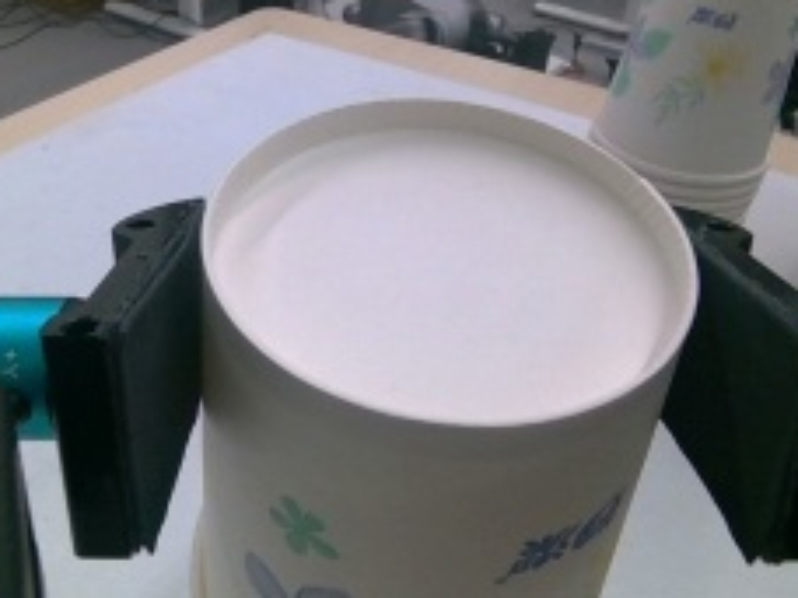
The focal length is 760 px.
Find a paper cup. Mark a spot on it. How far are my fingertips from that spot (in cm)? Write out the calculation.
Where the fingertips would meet: at (423, 289), depth ≈ 11.2 cm
Paper cup: at (684, 120), depth ≈ 28.2 cm
Ahead = object depth - fingertip depth = 28.2 - 11.2 = 17.0 cm
Right of the fingertips ≈ 11.3 cm
Down from the fingertips ≈ -5.3 cm
Distance = sqrt(ahead^2 + right^2 + down^2) = sqrt(17.0^2 + 11.3^2 + (-5.3)^2) = 21.1 cm
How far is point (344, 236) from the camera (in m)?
0.09
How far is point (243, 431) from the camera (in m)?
0.08
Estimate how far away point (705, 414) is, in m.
0.09
